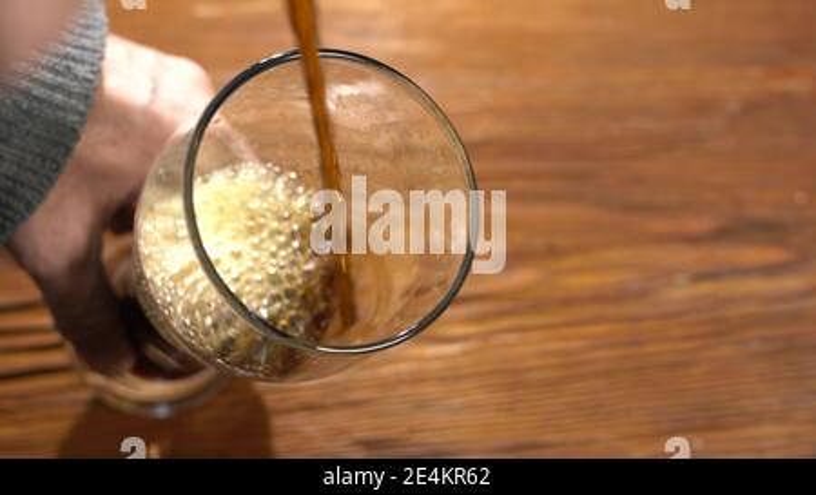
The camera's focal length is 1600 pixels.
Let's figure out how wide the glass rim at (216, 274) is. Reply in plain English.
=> Somewhere near 73 millimetres.
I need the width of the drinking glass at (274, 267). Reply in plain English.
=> Somewhere near 78 millimetres.
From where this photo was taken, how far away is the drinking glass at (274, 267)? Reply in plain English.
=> 416 millimetres.
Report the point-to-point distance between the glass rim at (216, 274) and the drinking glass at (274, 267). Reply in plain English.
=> Just about 44 millimetres.
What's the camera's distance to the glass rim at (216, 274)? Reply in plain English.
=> That's 373 millimetres.
